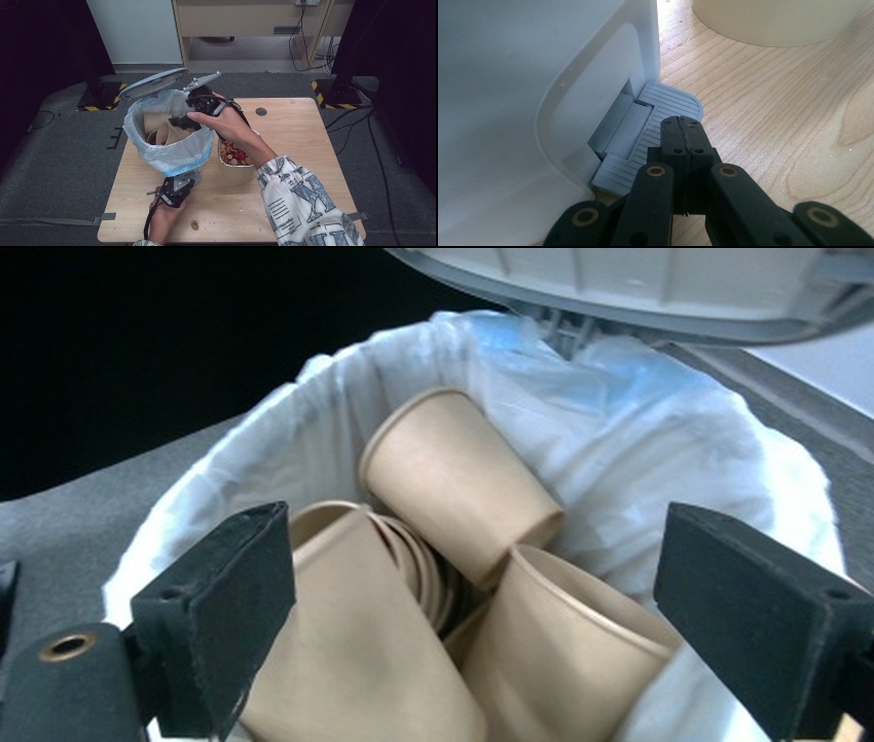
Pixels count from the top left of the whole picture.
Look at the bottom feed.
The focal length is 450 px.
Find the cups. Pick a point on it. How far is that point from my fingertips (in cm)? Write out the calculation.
Where the fingertips would meet: pixel (471, 521), depth ~ 11.2 cm
Cups: pixel (454, 479), depth ~ 19.9 cm
Forward = object depth - fingertip depth = 19.9 - 11.2 = 8.7 cm
Right of the fingertips ~ -0.1 cm
Down from the fingertips ~ -1.3 cm
Total distance = sqrt(forward**2 + right**2 + down**2) = sqrt(8.7**2 + (-0.1)**2 + (-1.3)**2) = 8.8 cm
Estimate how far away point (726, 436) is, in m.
0.160
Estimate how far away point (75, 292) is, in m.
0.884
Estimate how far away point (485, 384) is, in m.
0.218
